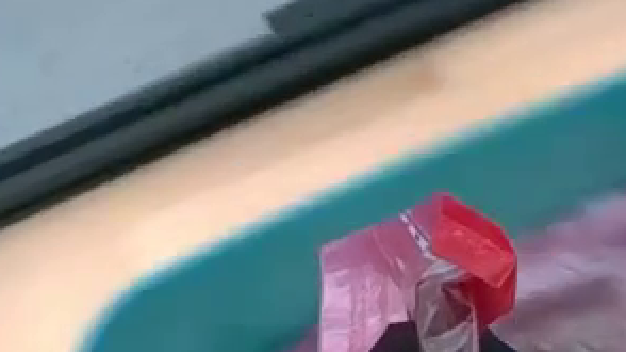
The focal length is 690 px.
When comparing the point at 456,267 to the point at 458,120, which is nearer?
the point at 456,267

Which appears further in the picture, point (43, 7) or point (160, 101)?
point (43, 7)

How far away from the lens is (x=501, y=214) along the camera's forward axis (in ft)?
0.666

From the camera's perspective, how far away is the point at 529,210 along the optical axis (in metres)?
0.205

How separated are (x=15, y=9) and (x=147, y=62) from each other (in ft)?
1.052

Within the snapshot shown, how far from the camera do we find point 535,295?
208 mm

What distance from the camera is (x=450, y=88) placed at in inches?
10.28

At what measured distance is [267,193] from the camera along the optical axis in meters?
0.260

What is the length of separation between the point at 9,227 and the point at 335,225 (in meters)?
0.154

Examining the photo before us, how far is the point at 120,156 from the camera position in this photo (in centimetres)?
26.8

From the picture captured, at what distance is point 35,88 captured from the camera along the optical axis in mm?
1376

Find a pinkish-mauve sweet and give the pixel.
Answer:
(420, 276)

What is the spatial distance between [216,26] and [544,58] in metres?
1.146

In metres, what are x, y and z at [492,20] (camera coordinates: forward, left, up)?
(0.268, -0.070, 0.060)

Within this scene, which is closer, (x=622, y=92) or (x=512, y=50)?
(x=622, y=92)

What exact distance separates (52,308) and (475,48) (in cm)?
18.5

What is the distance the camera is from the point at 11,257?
10.60 inches

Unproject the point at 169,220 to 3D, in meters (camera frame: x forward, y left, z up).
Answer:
(0.263, 0.052, -0.017)
